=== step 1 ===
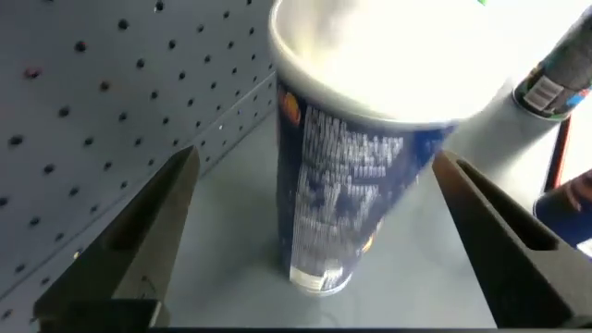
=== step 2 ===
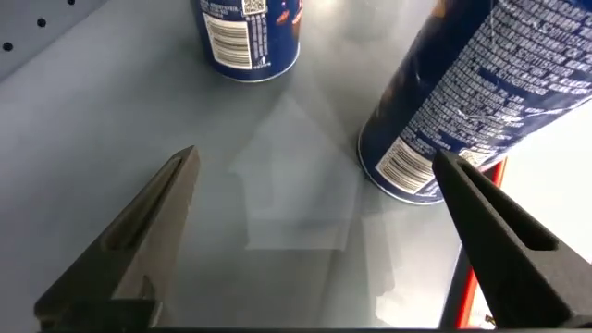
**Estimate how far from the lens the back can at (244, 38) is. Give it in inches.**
6.4

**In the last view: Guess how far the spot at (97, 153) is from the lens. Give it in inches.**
6.4

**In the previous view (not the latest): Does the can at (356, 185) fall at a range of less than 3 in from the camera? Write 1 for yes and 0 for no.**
0

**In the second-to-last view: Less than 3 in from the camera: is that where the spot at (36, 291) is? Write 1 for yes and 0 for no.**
0

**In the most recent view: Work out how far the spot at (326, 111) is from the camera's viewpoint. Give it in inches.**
7.3

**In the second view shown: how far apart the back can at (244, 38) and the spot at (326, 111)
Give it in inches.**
2.5

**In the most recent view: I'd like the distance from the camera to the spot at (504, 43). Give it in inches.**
3.2

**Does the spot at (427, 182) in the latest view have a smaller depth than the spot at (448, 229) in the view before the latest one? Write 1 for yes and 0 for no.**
1

